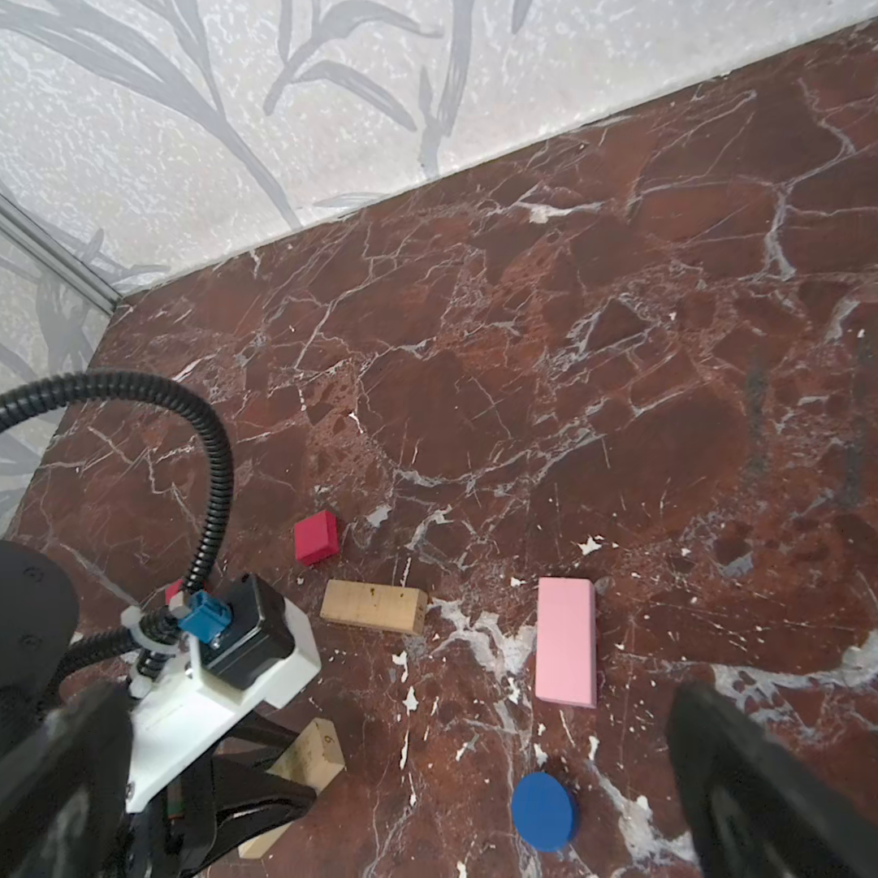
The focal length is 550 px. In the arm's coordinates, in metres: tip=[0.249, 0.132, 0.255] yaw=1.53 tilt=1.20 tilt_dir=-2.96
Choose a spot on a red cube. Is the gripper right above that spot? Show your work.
Red cube: at (315, 535)
Going straight down, the gripper lands at: (639, 802)
Gap right in the image ≈ -0.191 m
Gap up in the image ≈ 0.166 m
Image right, in the arm's axes = (cos(yaw), sin(yaw)) = (cos(1.53), sin(1.53)) = (0.041, 0.999)
Image up, in the arm's axes = (-sin(yaw), cos(yaw)) = (-0.999, 0.041)
Move = gap right · image right + gap up · image up = -0.191 · (0.041, 0.999) + 0.166 · (-0.999, 0.041) = (-0.174, -0.184) m
New position = tip + move = (0.249, 0.132) + (-0.174, -0.184) = (0.075, -0.052) m
Length of the move = √((-0.174)² + (-0.184)²) = 0.253 m
Lined up (within 0.02 m)? 0.253 ≥ 0.02, so no
